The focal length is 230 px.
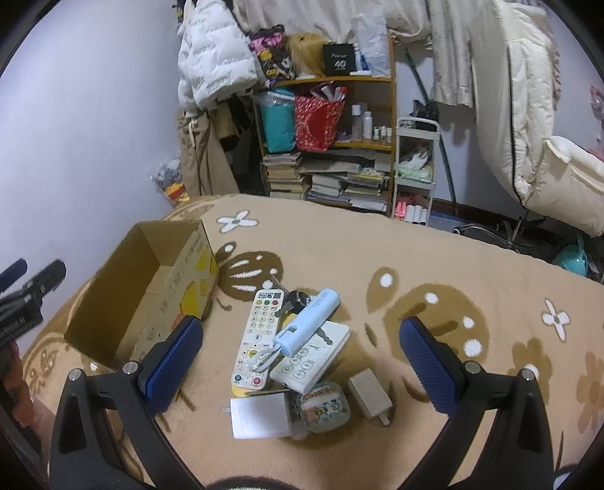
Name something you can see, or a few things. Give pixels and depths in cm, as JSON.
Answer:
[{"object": "white charger block", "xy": [370, 395], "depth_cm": 18.4}, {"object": "small round printed case", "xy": [326, 407], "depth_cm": 19.6}, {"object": "white remote", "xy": [258, 335], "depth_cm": 26.6}, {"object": "flat white box", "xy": [260, 414], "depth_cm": 19.3}, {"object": "white cart", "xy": [415, 158], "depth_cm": 90.0}, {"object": "blanket", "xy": [453, 263], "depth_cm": 34.8}]

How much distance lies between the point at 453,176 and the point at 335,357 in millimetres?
1264

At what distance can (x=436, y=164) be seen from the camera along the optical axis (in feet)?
3.500

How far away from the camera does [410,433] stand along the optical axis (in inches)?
6.70

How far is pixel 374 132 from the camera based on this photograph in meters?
0.982

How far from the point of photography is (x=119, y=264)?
0.293 metres

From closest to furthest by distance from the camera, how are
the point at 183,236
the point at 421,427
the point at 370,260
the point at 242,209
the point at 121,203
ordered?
the point at 421,427 < the point at 183,236 < the point at 370,260 < the point at 242,209 < the point at 121,203

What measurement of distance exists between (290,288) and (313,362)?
0.442 ft

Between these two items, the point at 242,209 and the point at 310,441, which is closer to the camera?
the point at 310,441

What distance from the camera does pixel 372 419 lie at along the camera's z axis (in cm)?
19.4

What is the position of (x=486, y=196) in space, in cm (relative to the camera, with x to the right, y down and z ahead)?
(108.4, -31.4, 100.9)

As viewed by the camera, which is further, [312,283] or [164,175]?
[164,175]

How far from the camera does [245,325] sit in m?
0.307

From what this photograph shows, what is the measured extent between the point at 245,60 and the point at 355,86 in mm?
555

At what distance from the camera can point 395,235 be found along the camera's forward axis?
42.9 centimetres

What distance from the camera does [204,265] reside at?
334mm

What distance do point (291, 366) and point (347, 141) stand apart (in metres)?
1.004

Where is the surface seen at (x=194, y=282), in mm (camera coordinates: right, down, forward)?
(-148, 44, 300)
